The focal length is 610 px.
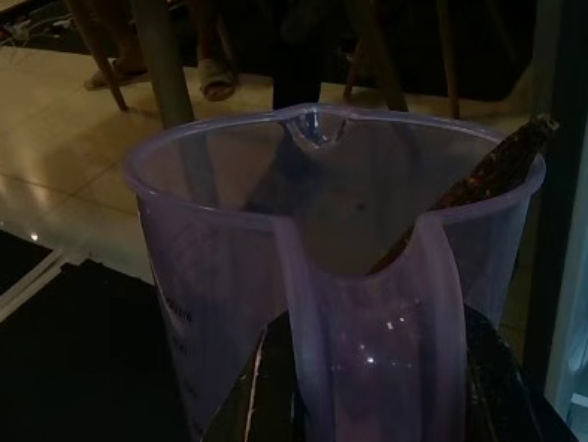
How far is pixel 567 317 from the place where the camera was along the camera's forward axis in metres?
0.399

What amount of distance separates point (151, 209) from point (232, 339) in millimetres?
31

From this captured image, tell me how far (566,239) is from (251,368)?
329 mm

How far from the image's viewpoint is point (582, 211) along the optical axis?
13.80 inches

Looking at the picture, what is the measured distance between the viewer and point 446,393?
7.8cm

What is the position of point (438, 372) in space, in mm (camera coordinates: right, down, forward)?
(19, 20, 78)

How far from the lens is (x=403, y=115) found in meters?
0.175

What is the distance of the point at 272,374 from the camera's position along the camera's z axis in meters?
0.077

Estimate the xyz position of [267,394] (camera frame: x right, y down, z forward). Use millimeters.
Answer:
(-3, 21, 75)

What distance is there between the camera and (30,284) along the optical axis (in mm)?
1114

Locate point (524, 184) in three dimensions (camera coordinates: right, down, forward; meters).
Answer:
(0.045, -0.007, 0.116)

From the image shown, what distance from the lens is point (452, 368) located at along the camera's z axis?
78 mm

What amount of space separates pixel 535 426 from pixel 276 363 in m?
0.032

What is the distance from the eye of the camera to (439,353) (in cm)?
7.8

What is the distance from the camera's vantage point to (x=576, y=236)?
0.359 meters

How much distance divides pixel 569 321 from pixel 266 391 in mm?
382

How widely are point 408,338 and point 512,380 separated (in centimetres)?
1.5
